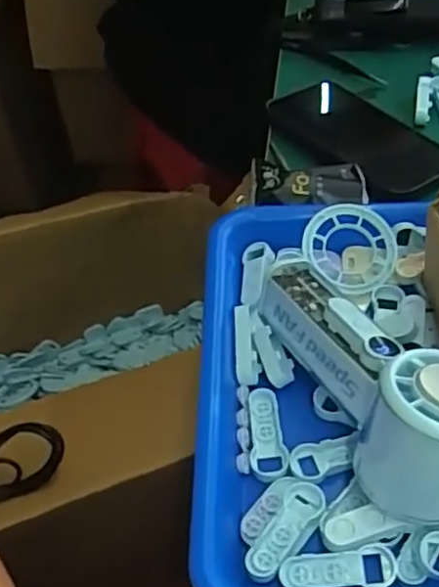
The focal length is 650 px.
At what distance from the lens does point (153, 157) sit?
1344 mm

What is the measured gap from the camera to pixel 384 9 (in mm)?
567

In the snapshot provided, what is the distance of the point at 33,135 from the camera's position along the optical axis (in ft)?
4.72

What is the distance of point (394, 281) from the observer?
1.276 feet

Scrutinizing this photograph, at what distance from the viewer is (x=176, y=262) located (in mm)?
868

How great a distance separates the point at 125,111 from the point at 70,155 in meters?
0.21

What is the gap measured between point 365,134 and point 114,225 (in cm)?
32.9

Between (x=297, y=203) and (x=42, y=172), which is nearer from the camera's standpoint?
(x=297, y=203)

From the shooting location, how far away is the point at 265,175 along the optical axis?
1.441ft

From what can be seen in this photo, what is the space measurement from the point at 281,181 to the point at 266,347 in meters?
0.13

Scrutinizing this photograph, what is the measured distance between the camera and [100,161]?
1424 millimetres

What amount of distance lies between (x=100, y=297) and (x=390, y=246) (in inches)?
21.47

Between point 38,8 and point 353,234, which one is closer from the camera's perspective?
point 353,234

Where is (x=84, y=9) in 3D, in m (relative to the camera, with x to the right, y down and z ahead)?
(-0.209, -0.444, 1.089)

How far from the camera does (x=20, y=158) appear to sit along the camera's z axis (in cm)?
147.5

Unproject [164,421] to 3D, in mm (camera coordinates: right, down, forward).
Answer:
(-46, 110, 558)

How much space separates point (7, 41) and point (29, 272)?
27.69 inches

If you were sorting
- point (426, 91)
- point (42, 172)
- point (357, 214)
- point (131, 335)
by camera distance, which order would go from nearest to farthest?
point (357, 214) → point (426, 91) → point (131, 335) → point (42, 172)

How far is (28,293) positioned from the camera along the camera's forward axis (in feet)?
2.69

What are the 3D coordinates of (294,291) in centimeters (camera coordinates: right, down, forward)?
(4.1, -0.1, 34.8)

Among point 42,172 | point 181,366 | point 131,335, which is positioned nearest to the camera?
point 181,366

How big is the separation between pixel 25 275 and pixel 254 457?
543mm

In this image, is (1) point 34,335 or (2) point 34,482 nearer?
(2) point 34,482
